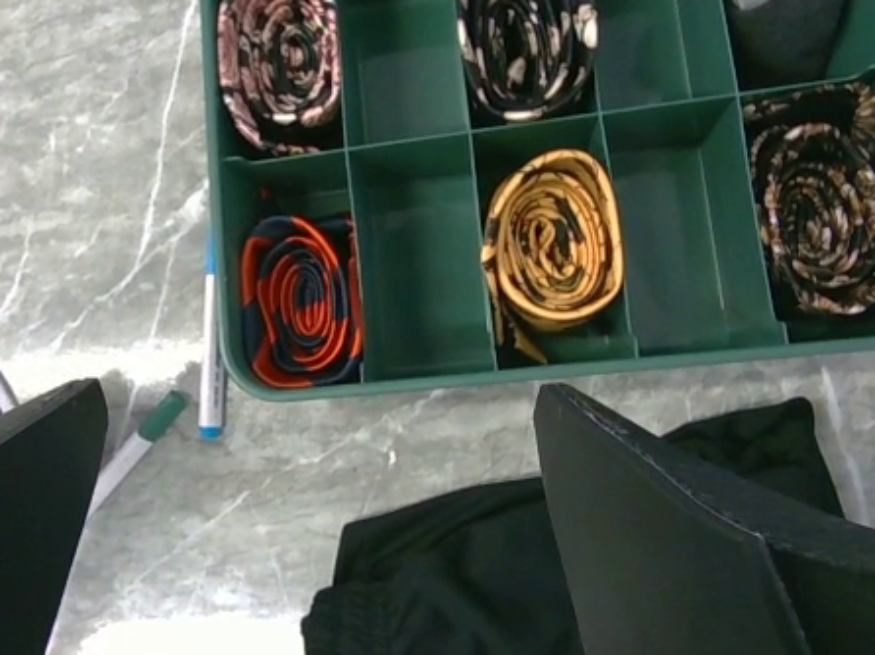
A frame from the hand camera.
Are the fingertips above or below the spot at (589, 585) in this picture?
Above.

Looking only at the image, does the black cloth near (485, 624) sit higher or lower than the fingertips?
Lower.

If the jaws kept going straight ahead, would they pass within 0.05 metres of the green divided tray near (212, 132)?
Nope.

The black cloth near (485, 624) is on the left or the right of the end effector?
right

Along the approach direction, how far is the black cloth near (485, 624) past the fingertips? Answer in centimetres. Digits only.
3.6

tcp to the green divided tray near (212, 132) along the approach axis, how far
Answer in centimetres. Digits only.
21.9

